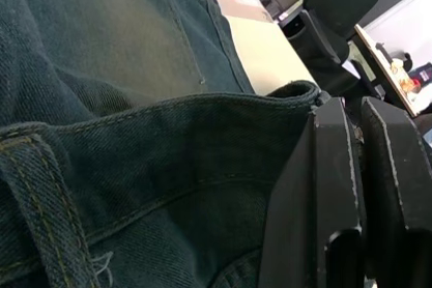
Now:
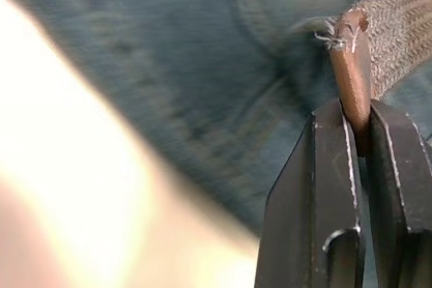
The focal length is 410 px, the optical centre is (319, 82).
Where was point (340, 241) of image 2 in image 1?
on the gripper
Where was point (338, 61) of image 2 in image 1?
moved
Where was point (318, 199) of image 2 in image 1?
on the gripper
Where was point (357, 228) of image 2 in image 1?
on the gripper
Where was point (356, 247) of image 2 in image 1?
on the gripper
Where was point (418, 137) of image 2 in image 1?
on the gripper
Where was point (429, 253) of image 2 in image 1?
on the gripper
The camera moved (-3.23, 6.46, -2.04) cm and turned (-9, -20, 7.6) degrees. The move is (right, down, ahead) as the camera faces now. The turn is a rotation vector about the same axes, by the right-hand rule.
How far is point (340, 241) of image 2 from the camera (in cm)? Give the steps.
In image 1: it moves with the camera, so can't triangulate
Depth ≈ 6.0 cm
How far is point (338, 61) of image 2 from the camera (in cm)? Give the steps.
In image 1: it moved, so can't triangulate
Depth ≈ 8.8 cm
